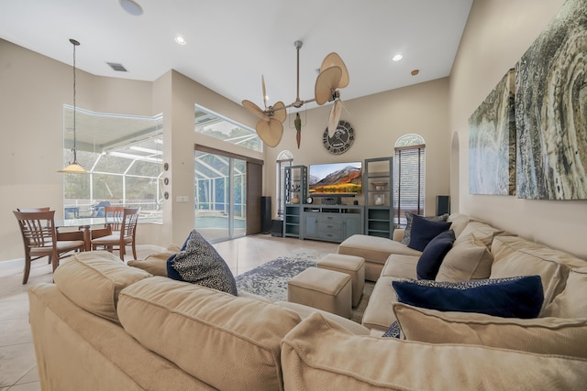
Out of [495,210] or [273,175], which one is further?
[273,175]

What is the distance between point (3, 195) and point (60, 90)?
199cm

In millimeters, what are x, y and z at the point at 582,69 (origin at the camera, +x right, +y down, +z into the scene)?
(1323, -579, 948)

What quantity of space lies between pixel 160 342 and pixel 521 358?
84cm

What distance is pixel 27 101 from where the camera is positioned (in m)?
3.42

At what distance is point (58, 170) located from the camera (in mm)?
3482

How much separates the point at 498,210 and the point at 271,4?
3339 mm

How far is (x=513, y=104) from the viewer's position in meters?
1.60

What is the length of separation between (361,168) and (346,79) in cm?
284

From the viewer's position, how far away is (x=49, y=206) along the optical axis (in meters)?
3.65

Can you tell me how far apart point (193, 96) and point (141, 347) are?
467 centimetres

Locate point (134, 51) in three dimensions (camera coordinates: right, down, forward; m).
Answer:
(-2.64, -2.39, 3.44)

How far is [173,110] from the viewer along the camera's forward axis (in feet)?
12.9

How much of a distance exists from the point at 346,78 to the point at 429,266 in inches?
80.2

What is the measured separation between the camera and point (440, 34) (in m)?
2.99

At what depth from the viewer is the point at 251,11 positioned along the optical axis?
104 inches

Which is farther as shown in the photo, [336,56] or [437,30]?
[437,30]

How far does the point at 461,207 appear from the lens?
10.4 feet

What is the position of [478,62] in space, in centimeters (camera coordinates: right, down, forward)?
(213, -153, 239)

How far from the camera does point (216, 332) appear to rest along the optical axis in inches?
21.1

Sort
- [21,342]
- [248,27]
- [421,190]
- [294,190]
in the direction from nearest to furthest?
[21,342]
[248,27]
[421,190]
[294,190]

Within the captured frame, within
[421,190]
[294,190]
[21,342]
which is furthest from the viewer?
[294,190]

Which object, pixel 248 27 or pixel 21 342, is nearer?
pixel 21 342
